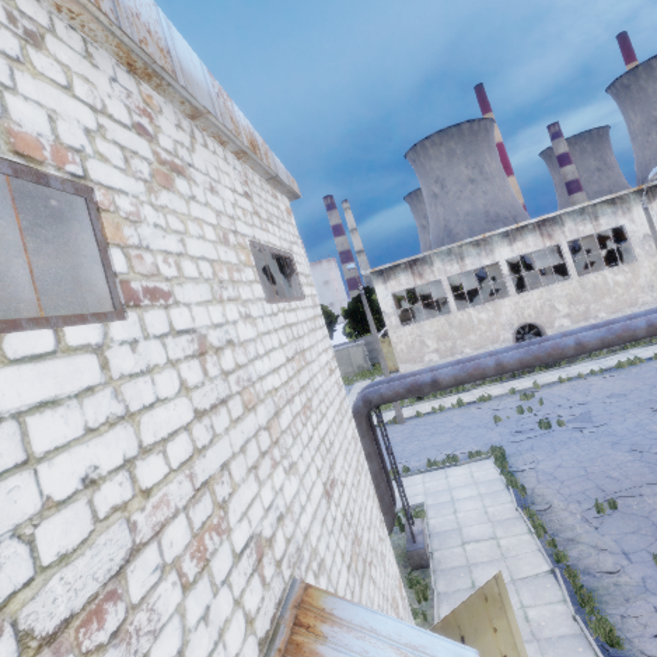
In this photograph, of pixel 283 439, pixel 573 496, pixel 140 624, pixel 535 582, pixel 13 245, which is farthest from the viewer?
pixel 573 496

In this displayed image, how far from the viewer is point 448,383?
1353 centimetres

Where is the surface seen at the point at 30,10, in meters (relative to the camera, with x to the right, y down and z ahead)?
(-2.22, -2.36, 3.03)

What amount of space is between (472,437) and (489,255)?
14.0 metres

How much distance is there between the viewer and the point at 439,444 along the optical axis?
23.6 meters

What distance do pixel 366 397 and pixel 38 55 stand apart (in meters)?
12.1

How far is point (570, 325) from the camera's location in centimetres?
3108

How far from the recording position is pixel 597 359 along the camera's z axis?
30334 mm

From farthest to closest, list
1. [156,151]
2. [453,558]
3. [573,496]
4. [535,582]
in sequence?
[573,496] → [453,558] → [535,582] → [156,151]

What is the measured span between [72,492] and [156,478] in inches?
30.2

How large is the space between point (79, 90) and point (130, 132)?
67cm

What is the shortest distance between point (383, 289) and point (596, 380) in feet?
46.4

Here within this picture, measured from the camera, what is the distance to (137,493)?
2.98 metres

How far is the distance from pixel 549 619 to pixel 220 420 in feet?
34.5

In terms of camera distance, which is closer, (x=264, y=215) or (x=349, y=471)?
(x=264, y=215)

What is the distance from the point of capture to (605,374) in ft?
87.9

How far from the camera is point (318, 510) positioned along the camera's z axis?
655cm

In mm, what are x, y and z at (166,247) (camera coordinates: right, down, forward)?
(-1552, -787, 4157)

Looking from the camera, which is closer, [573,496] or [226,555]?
[226,555]

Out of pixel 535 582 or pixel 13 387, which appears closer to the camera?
pixel 13 387

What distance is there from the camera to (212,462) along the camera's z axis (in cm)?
400

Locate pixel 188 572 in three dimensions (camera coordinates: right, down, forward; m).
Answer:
(-0.99, 1.69, 3.30)

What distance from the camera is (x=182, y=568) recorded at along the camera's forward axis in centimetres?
325
